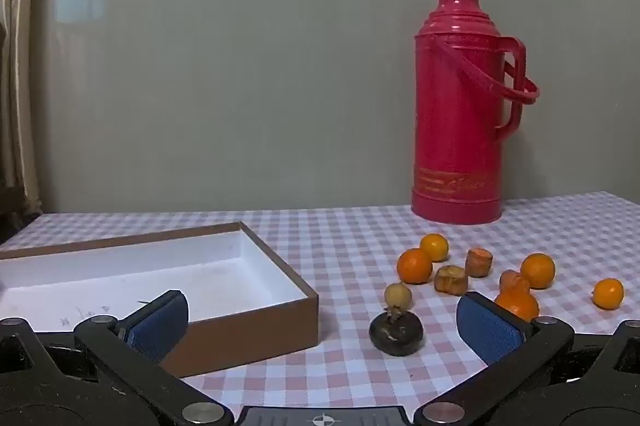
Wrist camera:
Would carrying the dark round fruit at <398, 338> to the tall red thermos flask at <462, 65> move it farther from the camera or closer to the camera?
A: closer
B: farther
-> B
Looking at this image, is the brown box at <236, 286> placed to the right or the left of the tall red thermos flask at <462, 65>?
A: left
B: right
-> A
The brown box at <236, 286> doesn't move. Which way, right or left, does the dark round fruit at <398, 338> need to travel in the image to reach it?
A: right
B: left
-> B
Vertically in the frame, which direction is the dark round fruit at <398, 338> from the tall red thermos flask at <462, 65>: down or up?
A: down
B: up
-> A
